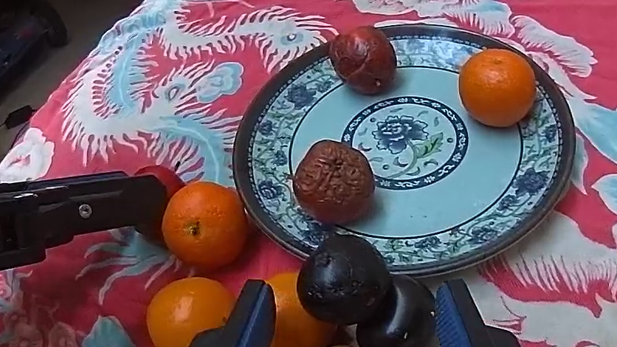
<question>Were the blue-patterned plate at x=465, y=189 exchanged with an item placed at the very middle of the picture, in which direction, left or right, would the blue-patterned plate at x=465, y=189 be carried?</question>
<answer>left</answer>
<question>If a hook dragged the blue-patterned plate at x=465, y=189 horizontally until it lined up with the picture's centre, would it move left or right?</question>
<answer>left</answer>
